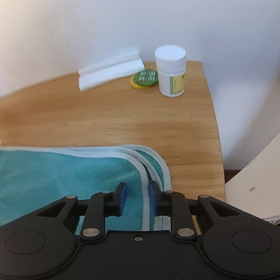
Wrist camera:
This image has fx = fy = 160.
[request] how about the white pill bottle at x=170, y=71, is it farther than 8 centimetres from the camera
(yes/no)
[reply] yes
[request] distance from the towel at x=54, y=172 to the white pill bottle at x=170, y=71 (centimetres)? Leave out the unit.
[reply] 20.4
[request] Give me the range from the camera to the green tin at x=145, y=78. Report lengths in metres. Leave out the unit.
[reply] 0.248
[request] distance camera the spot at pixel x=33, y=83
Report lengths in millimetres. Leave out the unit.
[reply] 334
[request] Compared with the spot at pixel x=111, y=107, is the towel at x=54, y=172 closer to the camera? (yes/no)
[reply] yes
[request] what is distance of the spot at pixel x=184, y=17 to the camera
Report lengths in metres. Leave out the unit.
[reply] 0.197
